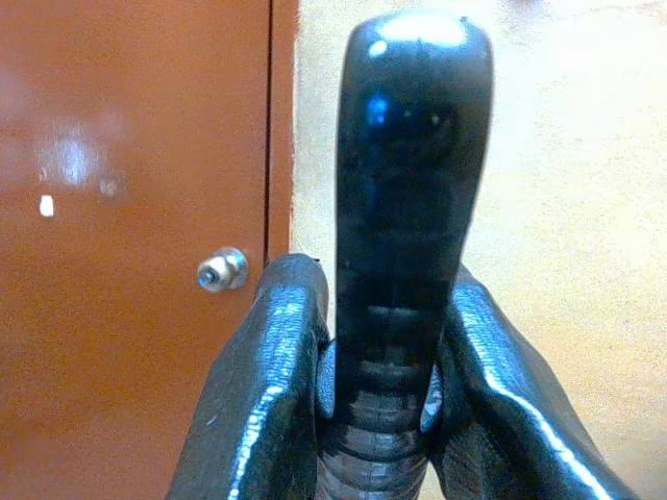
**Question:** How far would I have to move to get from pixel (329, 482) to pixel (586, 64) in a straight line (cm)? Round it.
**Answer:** Roughly 53cm

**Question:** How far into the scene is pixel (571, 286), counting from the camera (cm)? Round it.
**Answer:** Roughly 48cm

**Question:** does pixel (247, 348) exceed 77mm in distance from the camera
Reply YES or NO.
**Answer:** NO

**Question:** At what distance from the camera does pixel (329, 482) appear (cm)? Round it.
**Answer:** Roughly 8cm

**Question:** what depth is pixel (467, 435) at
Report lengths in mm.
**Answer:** Roughly 62mm

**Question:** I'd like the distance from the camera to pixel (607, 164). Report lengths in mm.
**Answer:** Roughly 469mm

